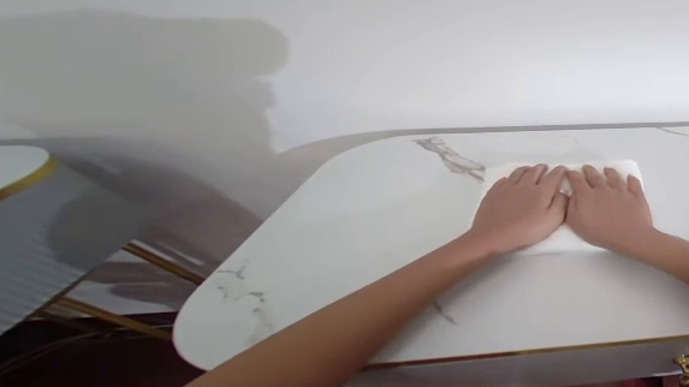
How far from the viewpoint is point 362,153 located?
25.33 inches

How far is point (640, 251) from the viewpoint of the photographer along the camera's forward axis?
0.264 m

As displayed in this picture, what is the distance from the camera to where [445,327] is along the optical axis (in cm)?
33.9

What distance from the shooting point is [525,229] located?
0.347m

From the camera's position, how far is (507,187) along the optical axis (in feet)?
1.344

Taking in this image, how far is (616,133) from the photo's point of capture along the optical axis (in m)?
0.490

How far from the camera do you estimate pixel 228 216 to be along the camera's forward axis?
1.155 metres

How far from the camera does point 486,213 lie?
38.9 cm
